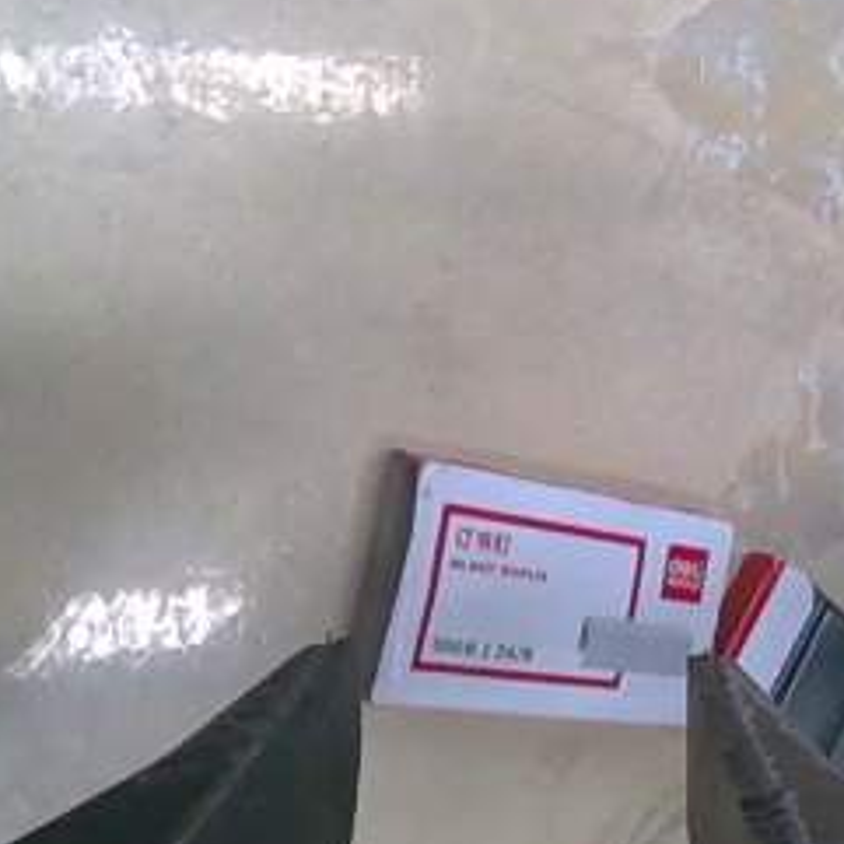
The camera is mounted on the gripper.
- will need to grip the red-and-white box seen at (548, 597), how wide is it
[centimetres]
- approximately 3.8 centimetres
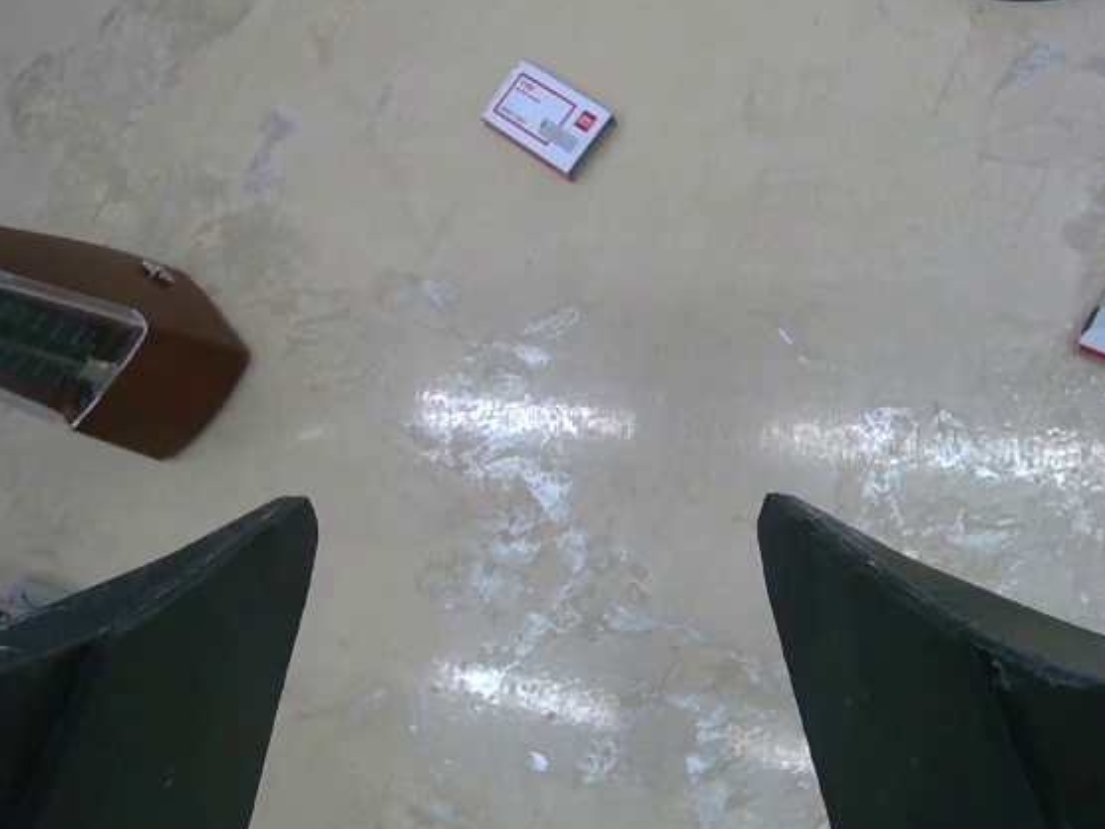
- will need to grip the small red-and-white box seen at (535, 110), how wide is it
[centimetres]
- approximately 4.0 centimetres
